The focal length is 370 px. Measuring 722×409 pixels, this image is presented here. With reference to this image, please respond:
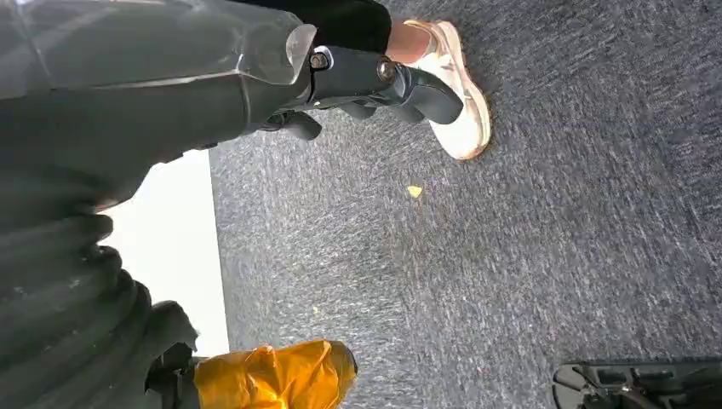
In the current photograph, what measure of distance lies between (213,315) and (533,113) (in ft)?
2.965

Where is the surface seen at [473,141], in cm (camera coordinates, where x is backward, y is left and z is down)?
(-47.4, -13.4, -9.1)

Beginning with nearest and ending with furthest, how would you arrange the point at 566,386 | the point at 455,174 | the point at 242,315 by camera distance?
1. the point at 566,386
2. the point at 455,174
3. the point at 242,315

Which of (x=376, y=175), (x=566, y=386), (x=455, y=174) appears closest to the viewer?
(x=566, y=386)

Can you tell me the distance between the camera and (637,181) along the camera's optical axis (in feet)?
1.230

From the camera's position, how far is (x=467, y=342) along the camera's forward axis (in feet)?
1.686

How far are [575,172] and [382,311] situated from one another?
1.193 ft

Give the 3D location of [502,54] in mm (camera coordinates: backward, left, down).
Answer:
(-467, -170, -201)

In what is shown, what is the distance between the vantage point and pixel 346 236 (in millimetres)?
670

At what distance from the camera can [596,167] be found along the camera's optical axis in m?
0.399

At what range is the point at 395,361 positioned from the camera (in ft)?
1.981

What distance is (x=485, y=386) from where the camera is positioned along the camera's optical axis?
49.7 cm

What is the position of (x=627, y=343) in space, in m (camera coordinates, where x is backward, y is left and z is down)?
(-0.384, -0.272, 0.140)

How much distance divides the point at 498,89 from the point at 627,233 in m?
0.228

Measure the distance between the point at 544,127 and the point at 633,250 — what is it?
0.166m

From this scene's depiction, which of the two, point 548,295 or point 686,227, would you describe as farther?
point 548,295

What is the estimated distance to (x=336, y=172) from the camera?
681 millimetres

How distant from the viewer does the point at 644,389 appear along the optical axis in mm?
358

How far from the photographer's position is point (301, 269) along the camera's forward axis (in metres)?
0.765

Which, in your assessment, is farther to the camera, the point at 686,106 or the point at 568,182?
the point at 568,182

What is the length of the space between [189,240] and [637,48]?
3.211 ft

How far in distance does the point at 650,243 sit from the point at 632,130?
0.384 ft

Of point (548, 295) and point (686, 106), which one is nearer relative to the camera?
point (686, 106)
